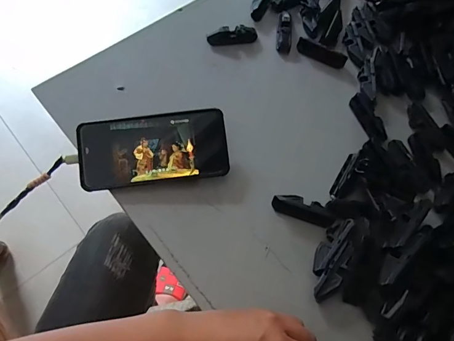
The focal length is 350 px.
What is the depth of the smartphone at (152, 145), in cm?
40.7
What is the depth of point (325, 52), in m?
0.50
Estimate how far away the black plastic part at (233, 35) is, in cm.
50.6
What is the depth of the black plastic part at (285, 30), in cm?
51.3
